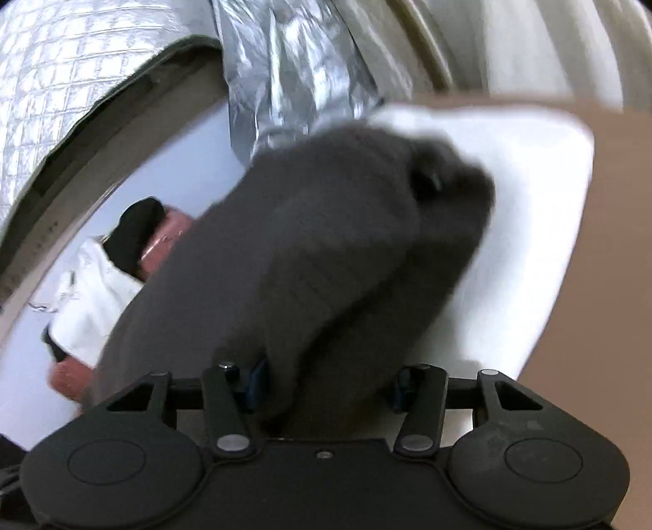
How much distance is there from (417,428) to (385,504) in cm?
2.4

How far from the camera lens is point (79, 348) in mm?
400

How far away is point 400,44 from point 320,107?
30.9 centimetres

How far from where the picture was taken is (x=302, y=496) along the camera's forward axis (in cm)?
4.2

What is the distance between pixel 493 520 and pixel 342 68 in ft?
2.978

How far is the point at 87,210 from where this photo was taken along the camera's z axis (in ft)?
2.149

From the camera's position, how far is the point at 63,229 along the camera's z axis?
0.616 m

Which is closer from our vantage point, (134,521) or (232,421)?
(134,521)

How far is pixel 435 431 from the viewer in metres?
0.059

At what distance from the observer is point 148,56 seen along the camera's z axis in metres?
0.508

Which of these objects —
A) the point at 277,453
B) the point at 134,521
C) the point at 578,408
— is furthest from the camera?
the point at 578,408

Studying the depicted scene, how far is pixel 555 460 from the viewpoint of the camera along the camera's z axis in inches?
1.65

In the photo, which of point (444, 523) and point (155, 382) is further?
point (155, 382)

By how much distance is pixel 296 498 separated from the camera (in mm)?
41

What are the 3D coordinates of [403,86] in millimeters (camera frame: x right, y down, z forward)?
(210, -498, 733)

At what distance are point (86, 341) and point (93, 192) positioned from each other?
471mm

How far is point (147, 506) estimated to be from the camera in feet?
0.112

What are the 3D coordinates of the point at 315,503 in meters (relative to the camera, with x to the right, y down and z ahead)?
(-0.002, 0.039, 0.040)

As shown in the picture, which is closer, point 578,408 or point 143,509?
point 143,509

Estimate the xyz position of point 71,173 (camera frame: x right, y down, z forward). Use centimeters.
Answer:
(-65.8, -25.6, 57.6)

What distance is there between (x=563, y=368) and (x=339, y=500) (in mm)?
156

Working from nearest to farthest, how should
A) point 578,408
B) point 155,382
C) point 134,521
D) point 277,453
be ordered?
point 134,521
point 277,453
point 155,382
point 578,408

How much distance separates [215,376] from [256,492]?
0.166 ft
